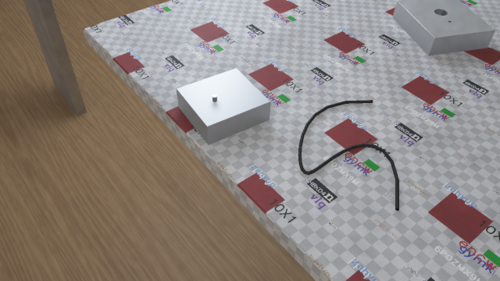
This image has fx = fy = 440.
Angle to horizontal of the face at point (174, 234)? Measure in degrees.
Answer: 0 deg
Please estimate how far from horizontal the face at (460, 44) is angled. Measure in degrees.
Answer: 90 deg
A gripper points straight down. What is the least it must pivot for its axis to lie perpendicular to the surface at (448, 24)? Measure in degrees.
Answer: 1 deg
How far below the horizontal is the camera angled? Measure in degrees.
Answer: 45 deg
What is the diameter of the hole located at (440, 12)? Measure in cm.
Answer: 2 centimetres
